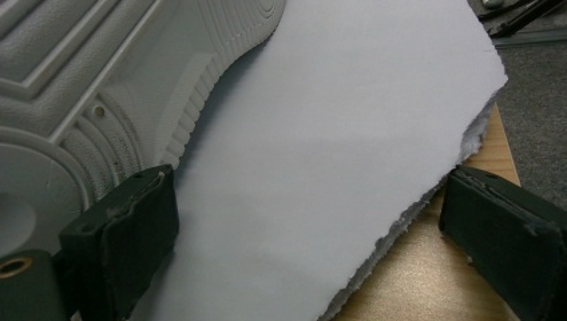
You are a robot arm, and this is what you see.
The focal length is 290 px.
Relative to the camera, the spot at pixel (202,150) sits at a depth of 0.123 meters.
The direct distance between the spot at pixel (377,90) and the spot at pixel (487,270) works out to 0.076 meters.
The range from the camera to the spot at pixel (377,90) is 0.120 meters.
